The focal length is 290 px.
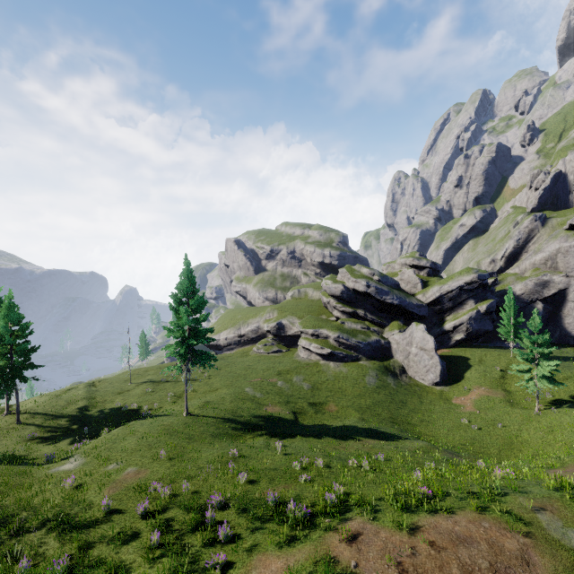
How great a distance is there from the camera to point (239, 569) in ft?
36.6

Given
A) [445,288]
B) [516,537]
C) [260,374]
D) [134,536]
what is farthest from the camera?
[445,288]

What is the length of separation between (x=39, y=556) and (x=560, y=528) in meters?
22.2

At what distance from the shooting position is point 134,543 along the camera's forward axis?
13.0 m

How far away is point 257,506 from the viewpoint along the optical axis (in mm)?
13961

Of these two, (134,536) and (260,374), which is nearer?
(134,536)

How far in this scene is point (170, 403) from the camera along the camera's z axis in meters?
33.2

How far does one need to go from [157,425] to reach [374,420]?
73.1 feet

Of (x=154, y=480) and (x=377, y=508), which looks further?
(x=154, y=480)

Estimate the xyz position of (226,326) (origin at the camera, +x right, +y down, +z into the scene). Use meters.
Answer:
(-12.96, 8.54, 61.44)

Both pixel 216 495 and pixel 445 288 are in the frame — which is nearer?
pixel 216 495

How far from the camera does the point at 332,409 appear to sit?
112ft

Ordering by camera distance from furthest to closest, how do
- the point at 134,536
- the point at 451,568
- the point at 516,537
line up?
the point at 134,536 → the point at 516,537 → the point at 451,568

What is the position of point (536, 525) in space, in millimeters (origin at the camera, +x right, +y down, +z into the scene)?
(10151, 9678, 11664)

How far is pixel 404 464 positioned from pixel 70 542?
63.0ft

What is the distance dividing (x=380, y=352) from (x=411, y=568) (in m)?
39.3

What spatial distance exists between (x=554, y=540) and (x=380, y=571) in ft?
23.0

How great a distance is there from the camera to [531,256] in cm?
5512

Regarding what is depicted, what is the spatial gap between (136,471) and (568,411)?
38900 millimetres

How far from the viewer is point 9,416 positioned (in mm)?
29828

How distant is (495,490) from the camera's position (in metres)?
14.5

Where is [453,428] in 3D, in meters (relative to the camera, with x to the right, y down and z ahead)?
(18.31, 15.55, 31.59)

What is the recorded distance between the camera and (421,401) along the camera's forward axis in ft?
124
